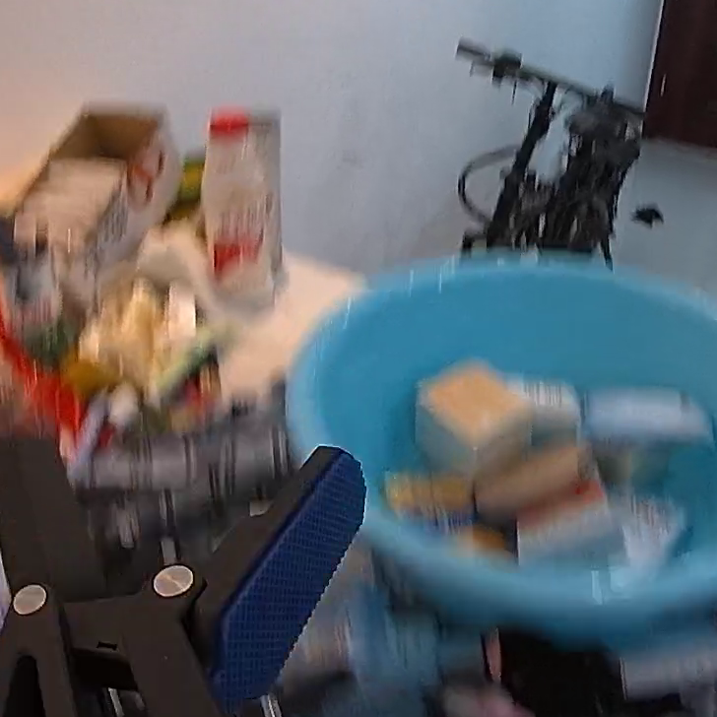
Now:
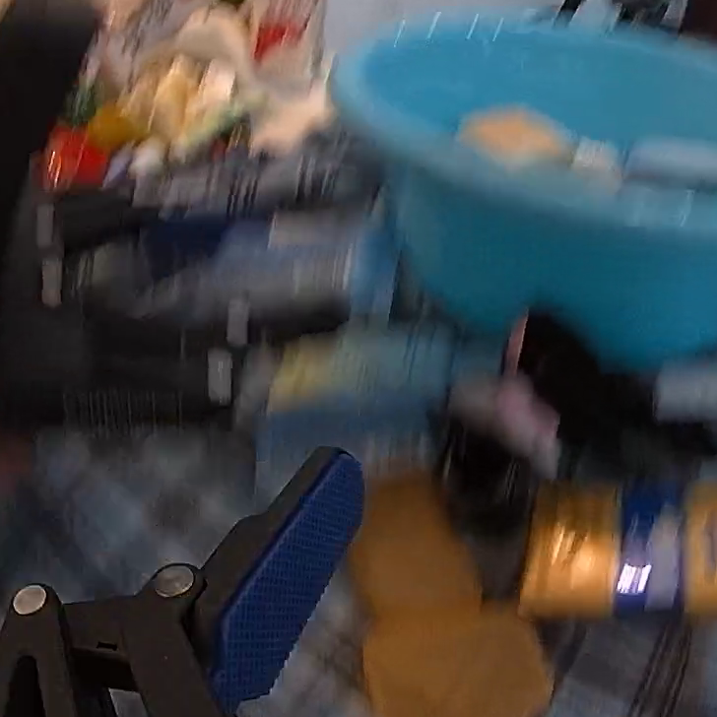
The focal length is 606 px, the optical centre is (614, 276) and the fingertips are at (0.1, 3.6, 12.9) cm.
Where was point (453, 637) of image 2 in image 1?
out of view
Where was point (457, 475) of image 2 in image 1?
out of view
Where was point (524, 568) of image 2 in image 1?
out of view
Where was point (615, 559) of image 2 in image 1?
out of view
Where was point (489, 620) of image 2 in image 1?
out of view
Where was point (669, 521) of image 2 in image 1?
out of view
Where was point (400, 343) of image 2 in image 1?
[391, 639]
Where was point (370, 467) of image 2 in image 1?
out of view
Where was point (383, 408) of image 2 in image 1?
[386, 701]
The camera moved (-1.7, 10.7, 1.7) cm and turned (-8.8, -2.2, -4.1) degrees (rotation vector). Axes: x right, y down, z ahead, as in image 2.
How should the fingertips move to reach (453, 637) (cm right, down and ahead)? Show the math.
Match in image 1: out of view, so can't triangulate
Depth by eye ≈ 17.2 cm
Right of the camera ≈ -5.4 cm
Down from the camera ≈ 12.1 cm
From the fingertips = (right, down, depth) − fingertips = (-5.4, 12.1, 17.2) − (0.1, 3.6, 12.9) = (-5.5, 8.5, 4.3) cm
If I closed now, would that point be between the fingertips? no
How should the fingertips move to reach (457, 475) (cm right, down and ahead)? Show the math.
Match in image 1: out of view, so can't triangulate
Depth by eye ≈ 20.9 cm
Right of the camera ≈ -5.8 cm
Down from the camera ≈ 7.3 cm
From the fingertips = (right, down, depth) − fingertips = (-5.8, 7.3, 20.9) − (0.1, 3.6, 12.9) = (-5.9, 3.7, 8.0) cm
If I closed now, would that point be between the fingertips? no
